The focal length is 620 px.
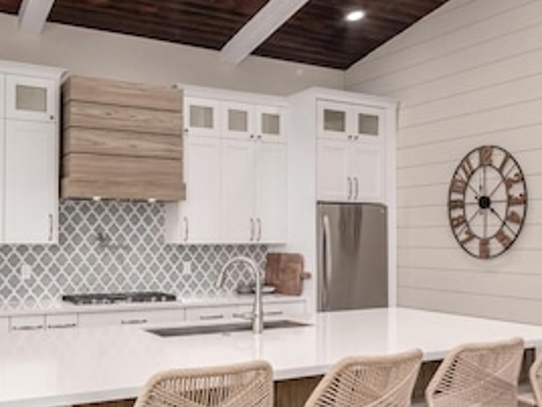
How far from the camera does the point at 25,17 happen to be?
477 centimetres

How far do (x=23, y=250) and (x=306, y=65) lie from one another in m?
3.44

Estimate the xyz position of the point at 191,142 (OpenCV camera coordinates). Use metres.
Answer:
(-0.70, -0.51, 5.30)

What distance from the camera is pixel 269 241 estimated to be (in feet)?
18.8

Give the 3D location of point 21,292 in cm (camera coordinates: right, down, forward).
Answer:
(-200, 71, 473)

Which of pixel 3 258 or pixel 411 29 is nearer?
pixel 3 258

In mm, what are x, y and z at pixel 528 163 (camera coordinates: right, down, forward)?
(1910, -288, 4960)

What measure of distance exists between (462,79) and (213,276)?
275 cm

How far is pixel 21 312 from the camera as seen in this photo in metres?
4.24

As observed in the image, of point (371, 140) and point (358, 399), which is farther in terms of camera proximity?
point (371, 140)

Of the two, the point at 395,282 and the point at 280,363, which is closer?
the point at 280,363

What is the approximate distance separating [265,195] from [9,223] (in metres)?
2.32

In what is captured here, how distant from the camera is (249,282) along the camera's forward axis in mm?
5962

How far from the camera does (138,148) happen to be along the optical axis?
190 inches

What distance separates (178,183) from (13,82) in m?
1.48

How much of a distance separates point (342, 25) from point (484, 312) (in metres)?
2.79

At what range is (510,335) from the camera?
3.25 meters

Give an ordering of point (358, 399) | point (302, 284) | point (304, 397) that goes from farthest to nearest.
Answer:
1. point (302, 284)
2. point (304, 397)
3. point (358, 399)

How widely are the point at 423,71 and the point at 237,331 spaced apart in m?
3.57

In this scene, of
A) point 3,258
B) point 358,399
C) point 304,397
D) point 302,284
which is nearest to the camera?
point 358,399

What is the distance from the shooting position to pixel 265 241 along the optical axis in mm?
5729

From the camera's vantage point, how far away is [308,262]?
18.2ft

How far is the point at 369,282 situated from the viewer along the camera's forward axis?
580 centimetres
